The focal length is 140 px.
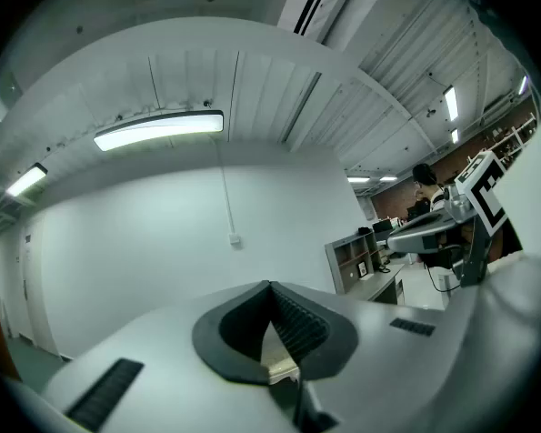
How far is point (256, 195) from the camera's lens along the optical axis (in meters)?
1.382

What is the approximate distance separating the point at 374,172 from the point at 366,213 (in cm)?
166.7

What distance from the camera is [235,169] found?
1.392m

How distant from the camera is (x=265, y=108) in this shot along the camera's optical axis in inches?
46.92

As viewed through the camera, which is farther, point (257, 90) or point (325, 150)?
point (325, 150)

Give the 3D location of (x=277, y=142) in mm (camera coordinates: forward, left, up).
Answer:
(1685, -100, 984)

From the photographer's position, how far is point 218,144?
1.427 m

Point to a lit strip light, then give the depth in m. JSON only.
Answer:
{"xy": [157, 130], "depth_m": 0.755}

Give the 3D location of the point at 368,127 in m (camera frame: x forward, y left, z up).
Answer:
(1.675, -1.556, 1.396)

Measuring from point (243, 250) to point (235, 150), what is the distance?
111.3 centimetres

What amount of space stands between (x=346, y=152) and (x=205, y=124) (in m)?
2.396

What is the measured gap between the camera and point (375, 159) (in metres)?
2.672

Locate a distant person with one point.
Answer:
(424, 177)

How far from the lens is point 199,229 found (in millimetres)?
1128

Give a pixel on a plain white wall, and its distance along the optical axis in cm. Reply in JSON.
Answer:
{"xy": [140, 247], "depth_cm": 90.9}

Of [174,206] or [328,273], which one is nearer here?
[174,206]

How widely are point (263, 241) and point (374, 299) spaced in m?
1.233

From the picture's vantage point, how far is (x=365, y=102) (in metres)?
1.228

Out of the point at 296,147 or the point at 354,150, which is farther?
the point at 354,150

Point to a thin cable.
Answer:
[223,193]

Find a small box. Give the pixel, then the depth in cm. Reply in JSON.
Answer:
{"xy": [235, 240], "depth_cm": 118.7}

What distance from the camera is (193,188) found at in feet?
3.955
